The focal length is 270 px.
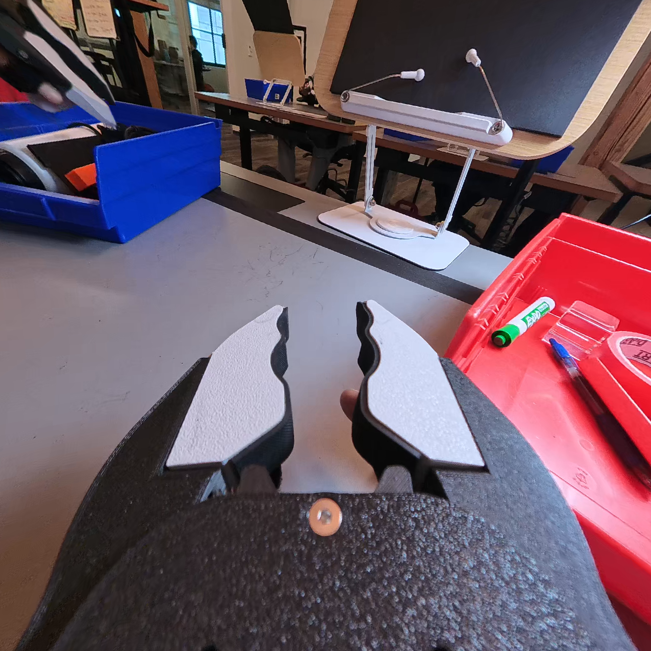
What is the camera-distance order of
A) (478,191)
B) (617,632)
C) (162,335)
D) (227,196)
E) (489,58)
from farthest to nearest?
1. (478,191)
2. (227,196)
3. (489,58)
4. (162,335)
5. (617,632)

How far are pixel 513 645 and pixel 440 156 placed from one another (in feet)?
5.24

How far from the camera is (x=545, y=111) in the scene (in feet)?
0.90

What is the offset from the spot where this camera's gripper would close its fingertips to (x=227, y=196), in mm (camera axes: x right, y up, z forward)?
(-174, 223, 344)

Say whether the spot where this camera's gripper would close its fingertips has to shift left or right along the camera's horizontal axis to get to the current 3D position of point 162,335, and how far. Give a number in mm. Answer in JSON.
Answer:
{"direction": "left", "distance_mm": 136}

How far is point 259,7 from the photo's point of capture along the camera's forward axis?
1.48 meters

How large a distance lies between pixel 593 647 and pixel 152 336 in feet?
0.87

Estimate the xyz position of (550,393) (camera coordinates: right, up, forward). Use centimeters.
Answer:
(19.0, -5.7, 23.1)

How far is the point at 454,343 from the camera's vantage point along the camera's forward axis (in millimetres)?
158

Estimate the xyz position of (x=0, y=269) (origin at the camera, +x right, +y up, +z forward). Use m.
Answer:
(-0.314, 0.054, 0.264)

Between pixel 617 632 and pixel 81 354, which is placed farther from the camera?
pixel 81 354

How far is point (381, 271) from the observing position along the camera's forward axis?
35.7cm

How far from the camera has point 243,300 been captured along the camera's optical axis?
0.28m

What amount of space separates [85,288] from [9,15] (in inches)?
9.83

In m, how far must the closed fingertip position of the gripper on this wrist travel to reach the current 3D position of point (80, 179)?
0.40

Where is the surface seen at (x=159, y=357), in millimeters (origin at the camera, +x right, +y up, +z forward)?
(-129, -25, 212)

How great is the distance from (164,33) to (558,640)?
6.56 meters

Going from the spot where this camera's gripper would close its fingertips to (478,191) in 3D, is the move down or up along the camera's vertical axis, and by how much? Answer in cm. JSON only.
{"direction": "up", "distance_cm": 65.2}

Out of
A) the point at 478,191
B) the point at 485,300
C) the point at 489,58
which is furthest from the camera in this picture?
the point at 478,191

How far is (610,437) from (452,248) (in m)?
0.31

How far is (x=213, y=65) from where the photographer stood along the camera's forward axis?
455.3 centimetres

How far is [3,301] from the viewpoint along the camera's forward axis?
0.768ft

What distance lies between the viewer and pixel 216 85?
469.0 cm

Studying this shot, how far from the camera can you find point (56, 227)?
0.32 metres

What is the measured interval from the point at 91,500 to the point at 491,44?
0.46 metres

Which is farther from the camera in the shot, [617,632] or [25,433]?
[25,433]

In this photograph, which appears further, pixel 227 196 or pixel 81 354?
pixel 227 196
